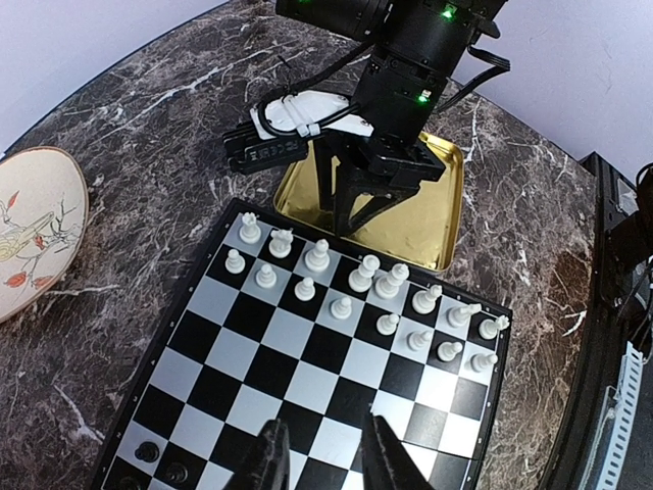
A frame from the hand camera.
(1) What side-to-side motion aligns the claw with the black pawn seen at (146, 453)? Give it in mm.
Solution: 122 millimetres to the left
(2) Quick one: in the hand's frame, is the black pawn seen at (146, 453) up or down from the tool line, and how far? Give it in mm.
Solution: 124 millimetres down
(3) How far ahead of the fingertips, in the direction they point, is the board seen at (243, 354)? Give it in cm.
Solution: 12.9 centimetres
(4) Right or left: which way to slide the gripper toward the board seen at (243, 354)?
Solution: Left
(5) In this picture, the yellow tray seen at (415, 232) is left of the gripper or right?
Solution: Right
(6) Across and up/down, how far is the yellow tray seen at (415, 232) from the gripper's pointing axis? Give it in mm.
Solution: 91 millimetres to the right; 35 millimetres down
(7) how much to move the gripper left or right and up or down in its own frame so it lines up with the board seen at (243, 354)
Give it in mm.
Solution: 58 millimetres to the left; 85 millimetres down
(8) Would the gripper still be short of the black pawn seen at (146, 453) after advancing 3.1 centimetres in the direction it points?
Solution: Yes
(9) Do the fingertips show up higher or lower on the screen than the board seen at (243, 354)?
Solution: Lower
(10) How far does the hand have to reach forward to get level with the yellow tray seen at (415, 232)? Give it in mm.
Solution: 247 millimetres
